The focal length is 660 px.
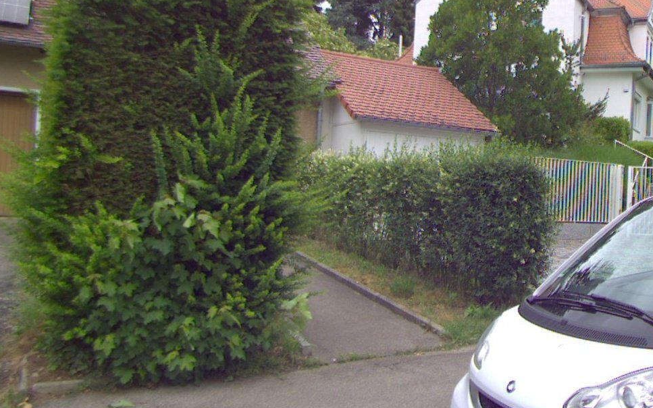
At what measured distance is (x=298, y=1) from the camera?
5.02 m

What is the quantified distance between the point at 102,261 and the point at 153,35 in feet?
5.00

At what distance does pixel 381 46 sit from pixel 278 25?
30568mm

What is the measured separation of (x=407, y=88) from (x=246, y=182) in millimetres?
10245

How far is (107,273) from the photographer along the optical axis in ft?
15.4

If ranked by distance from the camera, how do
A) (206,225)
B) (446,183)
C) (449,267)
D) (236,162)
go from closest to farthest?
1. (206,225)
2. (236,162)
3. (446,183)
4. (449,267)

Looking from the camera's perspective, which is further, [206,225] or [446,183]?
[446,183]

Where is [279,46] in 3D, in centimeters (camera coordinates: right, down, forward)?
(-35, -116, 522)

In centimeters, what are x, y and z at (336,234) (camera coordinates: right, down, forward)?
(18, 45, 1039)

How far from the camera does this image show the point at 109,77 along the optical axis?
484 centimetres

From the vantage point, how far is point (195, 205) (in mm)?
5076

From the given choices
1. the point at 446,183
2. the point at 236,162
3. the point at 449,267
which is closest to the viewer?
the point at 236,162

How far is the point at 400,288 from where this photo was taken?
24.2ft

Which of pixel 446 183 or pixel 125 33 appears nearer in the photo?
pixel 125 33

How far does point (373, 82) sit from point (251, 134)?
10010 millimetres

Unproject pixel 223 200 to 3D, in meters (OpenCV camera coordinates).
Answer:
(-0.70, -0.03, 4.92)

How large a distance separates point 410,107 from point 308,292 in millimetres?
7218

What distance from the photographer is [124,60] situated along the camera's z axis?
187 inches

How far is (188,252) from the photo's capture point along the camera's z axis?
4.80 meters

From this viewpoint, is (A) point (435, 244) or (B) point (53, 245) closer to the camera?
(B) point (53, 245)

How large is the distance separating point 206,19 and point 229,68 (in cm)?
36

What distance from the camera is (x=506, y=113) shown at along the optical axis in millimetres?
15438

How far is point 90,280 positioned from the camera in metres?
4.61
